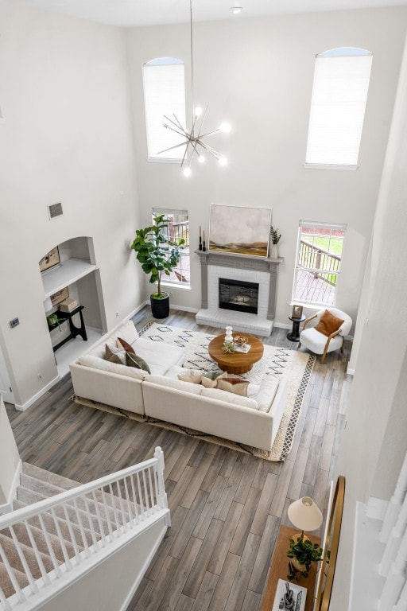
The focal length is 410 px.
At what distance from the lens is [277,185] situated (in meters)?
8.07

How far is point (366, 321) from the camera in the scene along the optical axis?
3572 mm

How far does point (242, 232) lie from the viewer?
8664mm

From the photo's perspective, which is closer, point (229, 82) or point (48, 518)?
point (48, 518)

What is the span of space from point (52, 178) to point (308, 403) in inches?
219

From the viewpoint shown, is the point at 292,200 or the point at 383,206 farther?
the point at 292,200

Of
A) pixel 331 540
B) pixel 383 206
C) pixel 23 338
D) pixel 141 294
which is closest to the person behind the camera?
pixel 331 540

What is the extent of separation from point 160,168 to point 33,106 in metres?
3.19

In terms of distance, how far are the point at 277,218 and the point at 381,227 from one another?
4100 mm

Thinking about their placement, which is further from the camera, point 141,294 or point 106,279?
point 141,294

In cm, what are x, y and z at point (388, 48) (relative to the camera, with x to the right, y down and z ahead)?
(290, -404, 648)

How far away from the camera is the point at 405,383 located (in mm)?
1173

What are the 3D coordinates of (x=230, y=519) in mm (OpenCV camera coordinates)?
(322, 2579, 4992)

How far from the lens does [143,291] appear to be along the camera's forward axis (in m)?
10.2

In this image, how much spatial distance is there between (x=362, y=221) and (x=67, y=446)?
6.32m

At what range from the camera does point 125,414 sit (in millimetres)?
6648

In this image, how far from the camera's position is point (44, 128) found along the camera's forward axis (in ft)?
20.6

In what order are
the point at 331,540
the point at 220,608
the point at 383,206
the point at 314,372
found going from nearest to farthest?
the point at 331,540
the point at 220,608
the point at 383,206
the point at 314,372

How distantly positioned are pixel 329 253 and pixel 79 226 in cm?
484

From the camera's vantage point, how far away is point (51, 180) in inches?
259

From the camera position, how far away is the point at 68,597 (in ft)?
10.1

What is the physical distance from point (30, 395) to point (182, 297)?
4.18 meters

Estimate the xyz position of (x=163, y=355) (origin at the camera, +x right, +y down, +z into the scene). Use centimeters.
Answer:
(-71, 88, 733)
